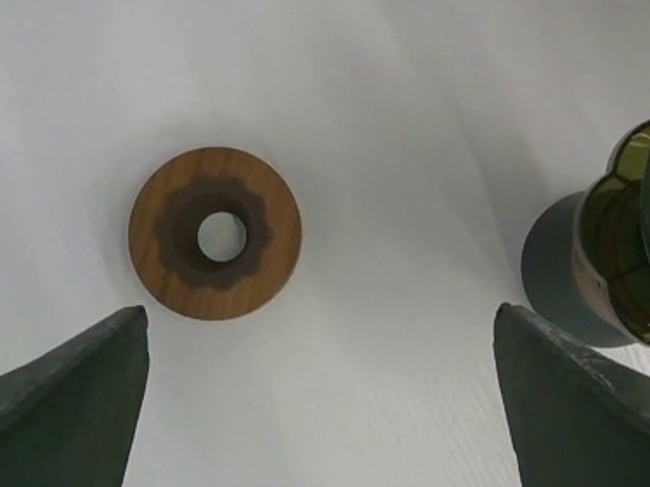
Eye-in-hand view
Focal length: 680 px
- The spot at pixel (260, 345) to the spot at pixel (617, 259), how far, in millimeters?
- approximately 213mm
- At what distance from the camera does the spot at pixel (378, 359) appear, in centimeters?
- approximately 39.6cm
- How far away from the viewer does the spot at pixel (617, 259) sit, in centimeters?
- approximately 26.4cm
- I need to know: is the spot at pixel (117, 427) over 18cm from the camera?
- no
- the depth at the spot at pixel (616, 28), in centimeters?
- approximately 40.7cm
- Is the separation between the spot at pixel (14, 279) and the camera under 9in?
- no
